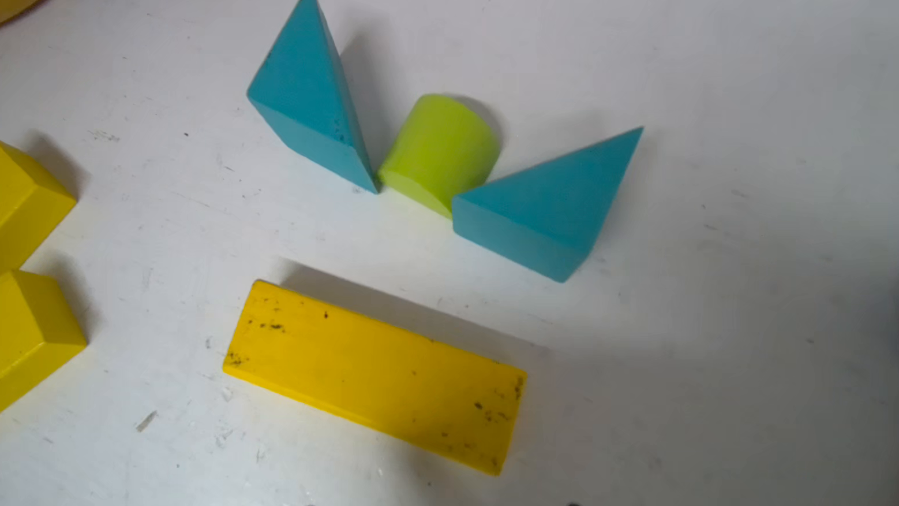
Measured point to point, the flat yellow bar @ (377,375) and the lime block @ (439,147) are 70 mm apart.
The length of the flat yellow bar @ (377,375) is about 90 mm.
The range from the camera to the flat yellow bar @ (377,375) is 117 mm.
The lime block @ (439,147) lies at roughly 126 mm from the camera.
